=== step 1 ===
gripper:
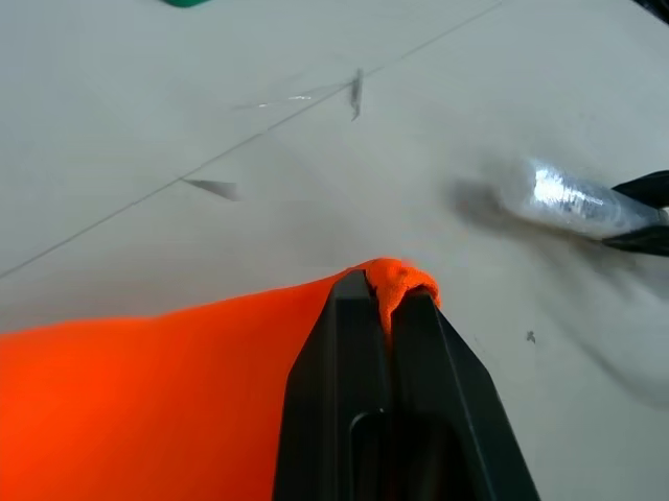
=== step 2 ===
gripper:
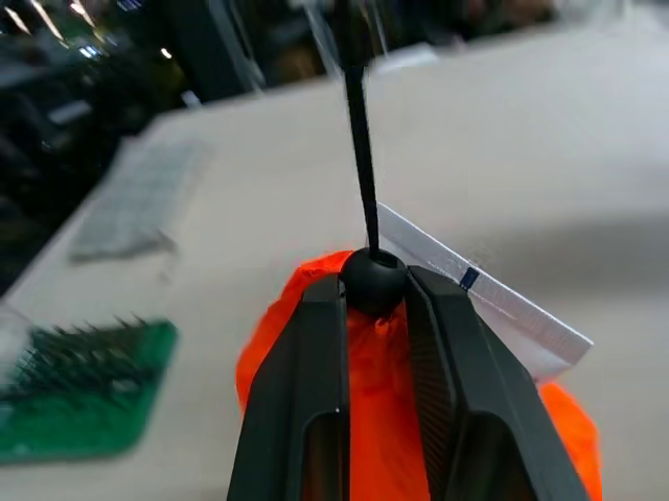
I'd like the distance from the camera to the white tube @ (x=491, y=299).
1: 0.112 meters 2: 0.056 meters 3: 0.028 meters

1

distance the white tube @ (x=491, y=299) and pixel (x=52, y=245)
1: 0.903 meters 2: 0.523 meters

2

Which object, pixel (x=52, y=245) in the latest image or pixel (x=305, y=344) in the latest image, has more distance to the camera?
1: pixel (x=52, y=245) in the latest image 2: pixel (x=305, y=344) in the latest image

1

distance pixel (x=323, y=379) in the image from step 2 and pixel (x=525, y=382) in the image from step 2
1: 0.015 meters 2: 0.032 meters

2

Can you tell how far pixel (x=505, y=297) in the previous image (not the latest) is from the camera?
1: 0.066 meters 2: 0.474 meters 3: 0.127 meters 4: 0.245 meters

4

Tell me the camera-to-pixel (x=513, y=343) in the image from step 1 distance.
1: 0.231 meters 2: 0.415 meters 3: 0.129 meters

1

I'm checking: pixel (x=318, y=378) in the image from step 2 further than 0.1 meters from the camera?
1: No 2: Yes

1

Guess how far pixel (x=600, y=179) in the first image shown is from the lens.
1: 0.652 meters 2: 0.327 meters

2

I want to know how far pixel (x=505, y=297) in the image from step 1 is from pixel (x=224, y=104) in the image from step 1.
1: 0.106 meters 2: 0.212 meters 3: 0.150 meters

2

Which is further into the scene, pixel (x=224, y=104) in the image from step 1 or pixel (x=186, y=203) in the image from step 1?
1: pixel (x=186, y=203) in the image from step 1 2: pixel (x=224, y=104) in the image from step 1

2

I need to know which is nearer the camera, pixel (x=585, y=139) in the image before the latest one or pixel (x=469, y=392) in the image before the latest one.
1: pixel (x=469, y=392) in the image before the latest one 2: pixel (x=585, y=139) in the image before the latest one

1

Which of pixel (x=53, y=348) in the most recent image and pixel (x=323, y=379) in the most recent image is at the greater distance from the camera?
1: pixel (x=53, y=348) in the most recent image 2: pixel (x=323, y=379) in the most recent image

1

